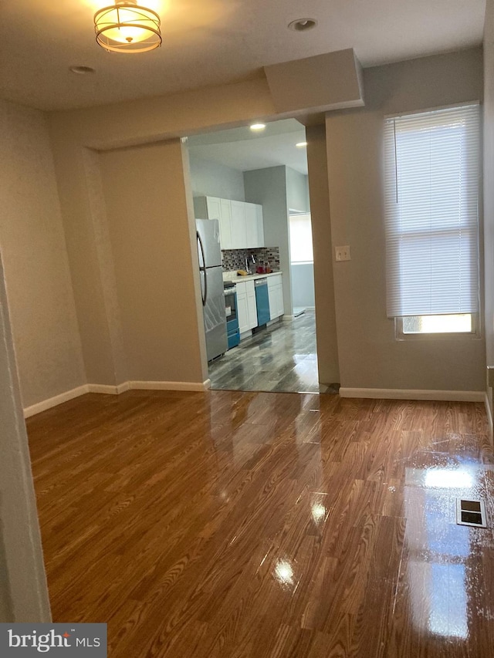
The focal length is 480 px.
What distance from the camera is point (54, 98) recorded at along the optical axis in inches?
151

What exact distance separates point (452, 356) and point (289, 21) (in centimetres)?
253

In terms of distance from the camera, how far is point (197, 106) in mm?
3857

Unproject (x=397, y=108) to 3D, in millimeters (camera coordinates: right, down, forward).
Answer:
(1104, -1614, 3533)

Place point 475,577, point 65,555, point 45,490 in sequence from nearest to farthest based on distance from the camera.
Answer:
point 475,577 → point 65,555 → point 45,490

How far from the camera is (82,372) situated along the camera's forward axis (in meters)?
4.72

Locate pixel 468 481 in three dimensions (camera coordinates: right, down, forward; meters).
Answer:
(1.14, 0.79, 2.49)

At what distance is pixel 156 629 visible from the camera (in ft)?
5.49

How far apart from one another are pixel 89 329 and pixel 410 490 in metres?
3.28

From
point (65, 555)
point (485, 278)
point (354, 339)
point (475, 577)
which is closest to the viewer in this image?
point (475, 577)

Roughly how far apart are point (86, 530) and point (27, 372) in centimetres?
215

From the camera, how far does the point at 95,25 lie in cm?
238

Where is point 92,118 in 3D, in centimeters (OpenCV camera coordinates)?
(-133, -181, 415)

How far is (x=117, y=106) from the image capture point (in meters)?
4.06

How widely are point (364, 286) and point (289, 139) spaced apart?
3029 mm

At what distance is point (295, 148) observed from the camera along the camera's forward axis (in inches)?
263

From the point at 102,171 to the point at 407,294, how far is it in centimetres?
295

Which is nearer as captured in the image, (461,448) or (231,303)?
(461,448)

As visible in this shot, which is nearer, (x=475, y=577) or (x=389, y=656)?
(x=389, y=656)

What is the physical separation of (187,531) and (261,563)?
43 centimetres

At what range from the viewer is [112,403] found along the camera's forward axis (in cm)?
434

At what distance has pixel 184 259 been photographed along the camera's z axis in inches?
173
